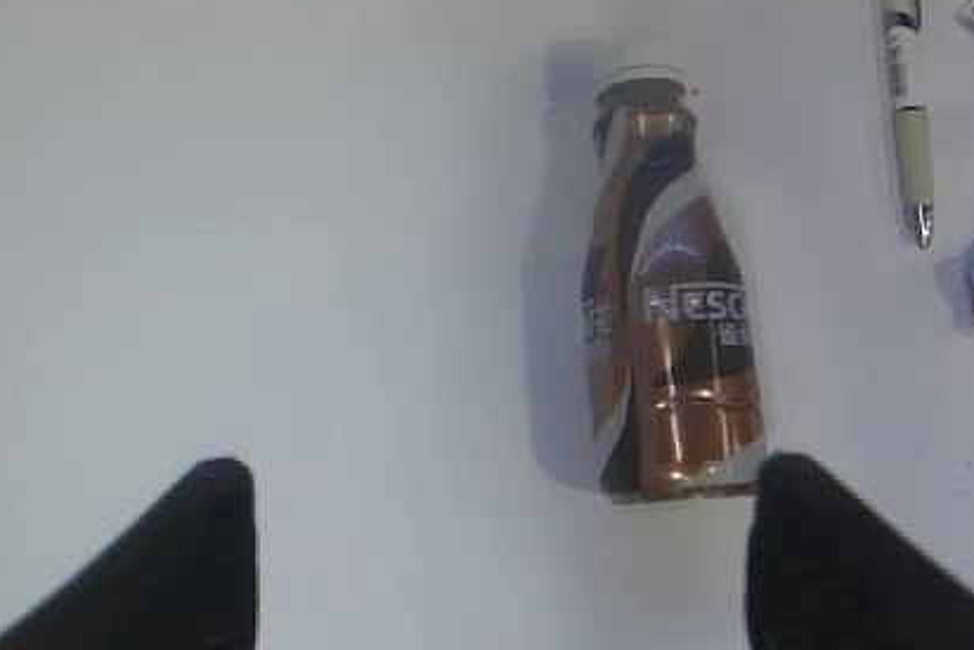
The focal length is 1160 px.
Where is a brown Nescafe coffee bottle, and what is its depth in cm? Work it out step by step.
Pixel: (677, 400)
Edge pixels: (640, 66), (686, 498)
Size in pixels = sqrt((686 - 640)^2 + (498 - 66)^2) = 434 px
Real size: about 15.3 cm
Distance = focal length * real size / size in pixels = 1160 * 15.3 / 434 = 40.9 cm
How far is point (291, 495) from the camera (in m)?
0.42
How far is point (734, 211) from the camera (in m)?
0.45
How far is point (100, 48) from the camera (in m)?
0.44
